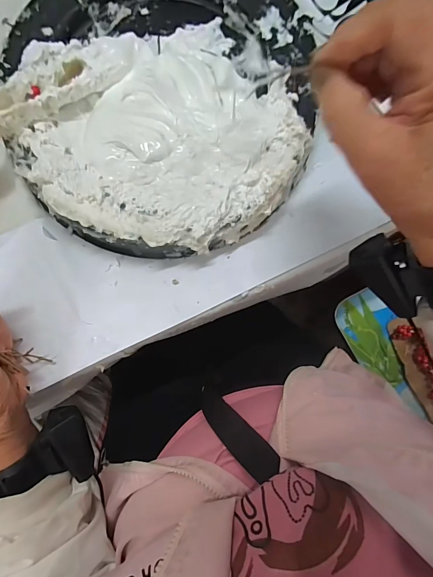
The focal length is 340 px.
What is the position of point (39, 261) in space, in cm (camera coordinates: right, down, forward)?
(-16.4, -2.2, 31.3)

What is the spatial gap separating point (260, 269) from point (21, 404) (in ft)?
0.789

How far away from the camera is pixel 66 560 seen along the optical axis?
0.814ft

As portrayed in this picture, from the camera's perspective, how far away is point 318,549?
0.489 ft

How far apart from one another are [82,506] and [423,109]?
0.364 metres

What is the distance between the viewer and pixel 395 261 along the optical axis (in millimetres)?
261

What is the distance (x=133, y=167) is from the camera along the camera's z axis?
0.295 meters

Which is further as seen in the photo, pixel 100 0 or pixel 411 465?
pixel 100 0

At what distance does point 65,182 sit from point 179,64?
15.0cm

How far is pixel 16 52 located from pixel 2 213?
138 mm

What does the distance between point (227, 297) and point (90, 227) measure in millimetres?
131

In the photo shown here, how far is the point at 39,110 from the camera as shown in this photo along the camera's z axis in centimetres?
29.9

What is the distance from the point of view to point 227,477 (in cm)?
23.8

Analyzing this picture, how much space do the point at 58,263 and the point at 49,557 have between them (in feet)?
0.808

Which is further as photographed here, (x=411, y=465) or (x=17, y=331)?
(x=17, y=331)

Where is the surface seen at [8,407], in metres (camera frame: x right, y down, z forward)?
(-0.166, 0.095, 0.253)

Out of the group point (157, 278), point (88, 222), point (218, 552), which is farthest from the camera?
point (157, 278)

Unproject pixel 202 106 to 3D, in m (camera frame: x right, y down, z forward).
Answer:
(-0.015, -0.153, 0.320)

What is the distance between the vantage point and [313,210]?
334mm

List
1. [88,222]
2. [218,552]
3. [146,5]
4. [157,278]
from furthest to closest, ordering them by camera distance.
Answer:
1. [146,5]
2. [157,278]
3. [88,222]
4. [218,552]

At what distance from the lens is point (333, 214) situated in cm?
33.2

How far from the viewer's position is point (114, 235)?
286 millimetres

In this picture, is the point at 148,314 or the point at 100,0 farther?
the point at 100,0
